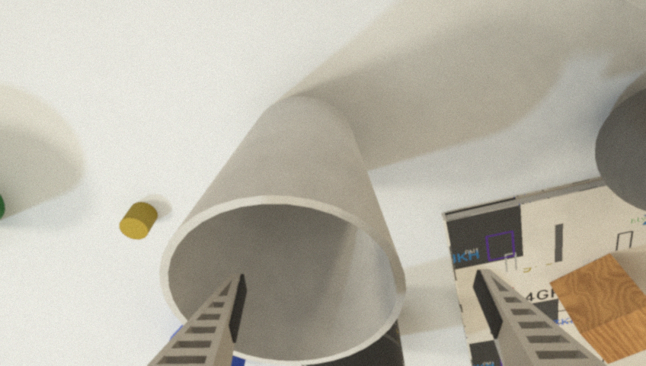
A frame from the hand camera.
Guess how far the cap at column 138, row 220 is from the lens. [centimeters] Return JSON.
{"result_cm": 24.6}
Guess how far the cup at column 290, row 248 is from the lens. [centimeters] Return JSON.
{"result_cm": 20.6}
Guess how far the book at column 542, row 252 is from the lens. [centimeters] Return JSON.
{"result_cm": 26.5}
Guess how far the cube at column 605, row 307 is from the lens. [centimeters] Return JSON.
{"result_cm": 24.4}
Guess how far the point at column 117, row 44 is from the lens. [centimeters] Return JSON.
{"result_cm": 20.3}
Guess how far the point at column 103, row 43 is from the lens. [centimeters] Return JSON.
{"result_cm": 20.3}
